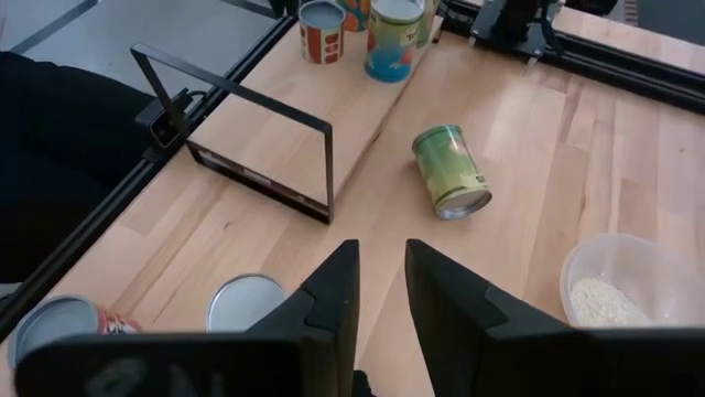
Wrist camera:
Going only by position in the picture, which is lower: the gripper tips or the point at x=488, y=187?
The gripper tips.
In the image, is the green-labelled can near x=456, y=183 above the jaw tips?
Yes.
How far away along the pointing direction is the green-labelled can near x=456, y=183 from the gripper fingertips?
28.4 centimetres.
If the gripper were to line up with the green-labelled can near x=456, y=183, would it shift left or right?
Right.
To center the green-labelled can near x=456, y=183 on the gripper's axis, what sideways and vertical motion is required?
Right by 10.7 centimetres, down by 7.0 centimetres.
